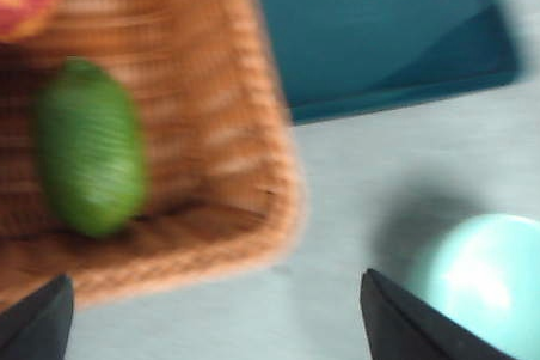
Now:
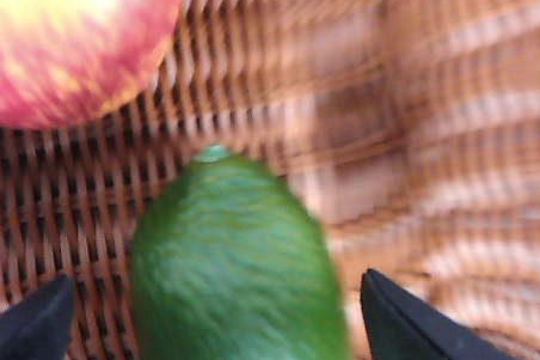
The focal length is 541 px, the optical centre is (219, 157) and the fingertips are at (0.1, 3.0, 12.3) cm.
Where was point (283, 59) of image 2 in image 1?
[113, 41]
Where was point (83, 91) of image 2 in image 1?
[13, 9]
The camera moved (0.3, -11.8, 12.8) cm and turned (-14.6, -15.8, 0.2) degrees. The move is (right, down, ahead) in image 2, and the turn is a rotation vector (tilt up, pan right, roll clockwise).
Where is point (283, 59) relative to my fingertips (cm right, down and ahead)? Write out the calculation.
Match in image 1: (113, 41)
Lens distortion: small
Without the rotation = (113, 41) rotated by (14.6, 15.8, -0.2) degrees = (261, -112)
Parallax in y = -112 - 59 = -171 px
Pixels from centre = -112 - 157 = -269 px
Depth = (focal length × move down - pixels from centre × move ahead) / parallax = (541 × (-11.8) - (-269) × 12.8) / (-171) = (-6383.8 - (-3443.2)) / (-171) = -2940.6 / (-171) = 17.2 cm
Right of the camera = (x - centre x) × depth / focal length = (283 - 219) × 17.2 / 541 = 2.0 cm
Down from the camera = (y - centre y) × depth / focal length = (59 - 157) × 17.2 / 541 = -3.1 cm
From the fingertips = (right, down, depth) - fingertips = (2.0, -3.1, 17.2) - (0.1, 3.0, 12.3) = (1.9, -6.1, 4.9) cm
Would closing now pinch that exact spot? no
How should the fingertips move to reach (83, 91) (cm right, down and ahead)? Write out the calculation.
Match in image 1: (13, 9)
Lens distortion: small
Without the rotation = (13, 9) rotated by (14.6, 15.8, -0.2) degrees = (158, -138)
Parallax in y = -138 - 91 = -229 px
Pixels from centre = -138 - 157 = -295 px
Depth = (focal length × move down - pixels from centre × move ahead) / parallax = (541 × (-11.8) - (-295) × 12.8) / (-229) = (-6383.8 - (-3776)) / (-229) = -2607.8 / (-229) = 11.4 cm
Right of the camera = (x - centre x) × depth / focal length = (83 - 219) × 11.4 / 541 = -2.9 cm
Down from the camera = (y - centre y) × depth / focal length = (91 - 157) × 11.4 / 541 = -1.4 cm
From the fingertips = (right, down, depth) - fingertips = (-2.9, -1.4, 11.4) - (0.1, 3.0, 12.3) = (-3.0, -4.4, -0.9) cm
Would closing now pinch that exact spot? no
